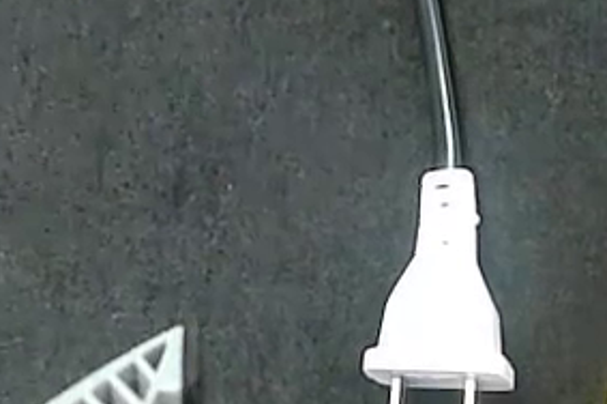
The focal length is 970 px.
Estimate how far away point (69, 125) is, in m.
0.191
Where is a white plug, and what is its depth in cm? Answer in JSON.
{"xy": [442, 321], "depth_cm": 16.7}
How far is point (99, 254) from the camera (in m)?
0.185
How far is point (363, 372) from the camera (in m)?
0.177
